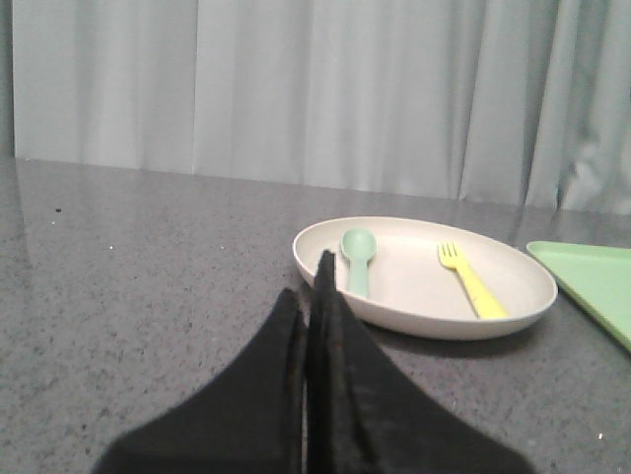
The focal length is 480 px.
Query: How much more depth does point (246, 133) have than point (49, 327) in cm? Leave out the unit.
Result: 44.2
